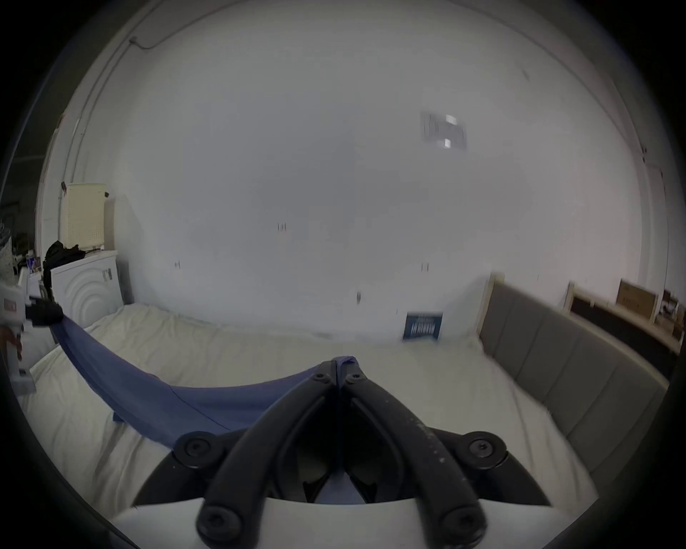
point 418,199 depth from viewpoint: 76.0 centimetres
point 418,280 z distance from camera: 83.2 centimetres
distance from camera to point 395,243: 80.4 centimetres
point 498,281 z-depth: 70.3 centimetres
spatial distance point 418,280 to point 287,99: 102.4 centimetres
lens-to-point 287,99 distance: 67.6 centimetres
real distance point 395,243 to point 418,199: 20.7 centimetres
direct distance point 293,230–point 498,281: 90.5 centimetres
